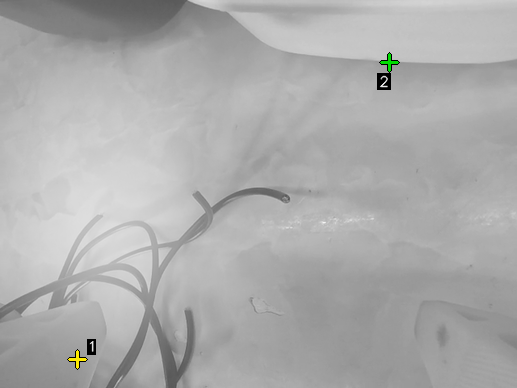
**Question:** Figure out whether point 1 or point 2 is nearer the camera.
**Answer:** point 1

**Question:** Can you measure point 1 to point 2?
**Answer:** 14.8 cm

